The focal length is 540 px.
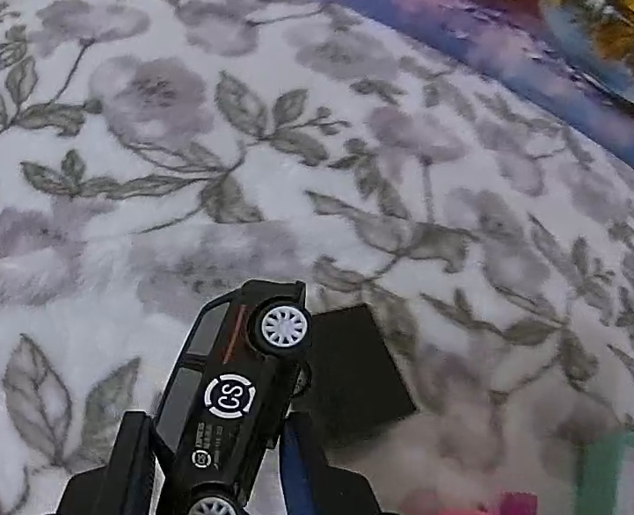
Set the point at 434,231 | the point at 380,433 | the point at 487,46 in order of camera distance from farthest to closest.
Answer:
the point at 487,46 → the point at 434,231 → the point at 380,433

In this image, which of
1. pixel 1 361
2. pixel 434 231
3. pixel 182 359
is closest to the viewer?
pixel 182 359

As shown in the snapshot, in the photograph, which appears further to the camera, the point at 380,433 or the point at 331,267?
the point at 331,267

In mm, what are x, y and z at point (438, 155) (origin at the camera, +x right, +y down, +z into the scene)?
(76, -62, 323)

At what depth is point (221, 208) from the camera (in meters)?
0.25

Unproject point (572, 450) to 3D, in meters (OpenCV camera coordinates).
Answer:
(0.142, 0.099, 0.256)

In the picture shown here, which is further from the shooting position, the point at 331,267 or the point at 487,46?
the point at 487,46

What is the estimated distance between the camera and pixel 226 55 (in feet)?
1.01

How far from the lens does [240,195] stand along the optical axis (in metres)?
0.26

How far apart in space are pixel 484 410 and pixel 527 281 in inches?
3.40

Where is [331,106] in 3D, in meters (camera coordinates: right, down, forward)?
(0.011, -0.089, 0.314)

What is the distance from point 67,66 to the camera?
0.27 m

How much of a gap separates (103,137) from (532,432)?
10.38 inches

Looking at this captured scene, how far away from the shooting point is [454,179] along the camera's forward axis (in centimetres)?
31.8

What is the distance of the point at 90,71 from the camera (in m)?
0.27

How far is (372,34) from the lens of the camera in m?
0.37

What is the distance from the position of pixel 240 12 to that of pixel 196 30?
4.0cm

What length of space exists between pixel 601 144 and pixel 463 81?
146mm

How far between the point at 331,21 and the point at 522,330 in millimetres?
243

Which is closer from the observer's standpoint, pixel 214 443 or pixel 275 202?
pixel 214 443

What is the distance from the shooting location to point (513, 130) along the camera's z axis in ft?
1.22

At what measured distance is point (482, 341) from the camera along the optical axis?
0.27 metres

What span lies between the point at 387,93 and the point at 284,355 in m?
0.27
